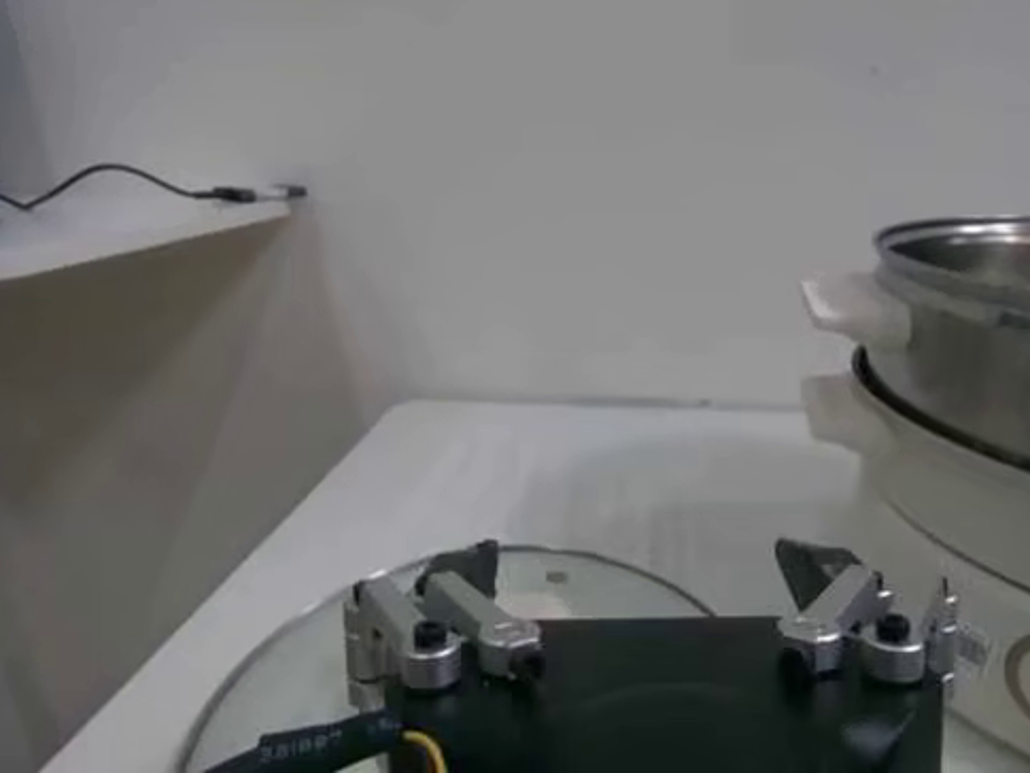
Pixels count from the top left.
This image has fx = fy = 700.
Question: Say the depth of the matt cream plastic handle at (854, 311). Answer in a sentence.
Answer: The depth of the matt cream plastic handle at (854, 311) is 340 mm.

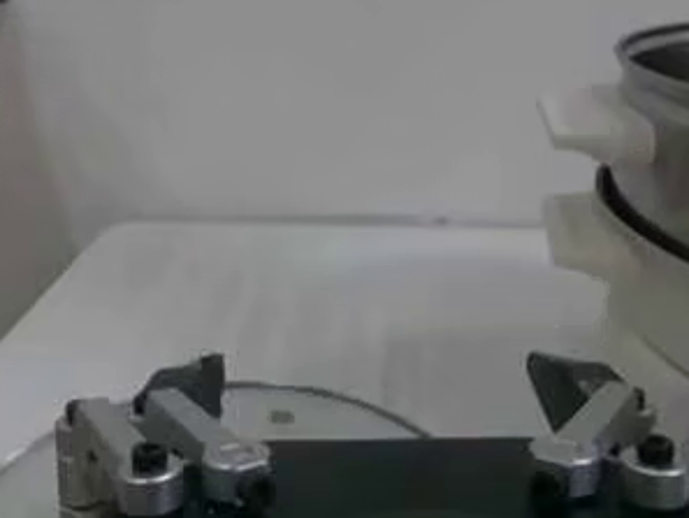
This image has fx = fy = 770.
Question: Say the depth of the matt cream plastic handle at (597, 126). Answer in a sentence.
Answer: The depth of the matt cream plastic handle at (597, 126) is 347 mm.

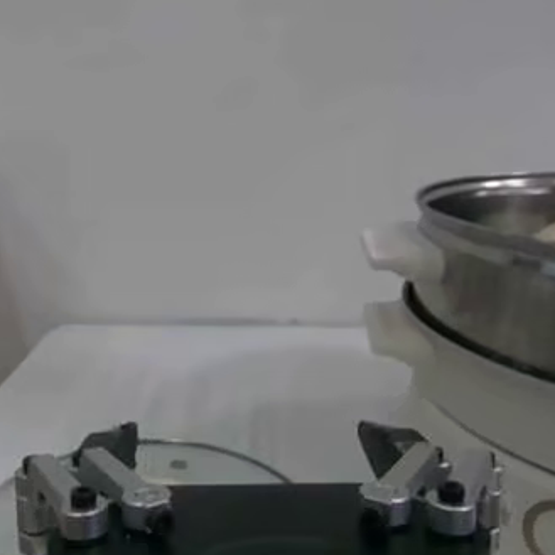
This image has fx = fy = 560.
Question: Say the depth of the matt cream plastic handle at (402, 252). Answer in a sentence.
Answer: The depth of the matt cream plastic handle at (402, 252) is 351 mm.

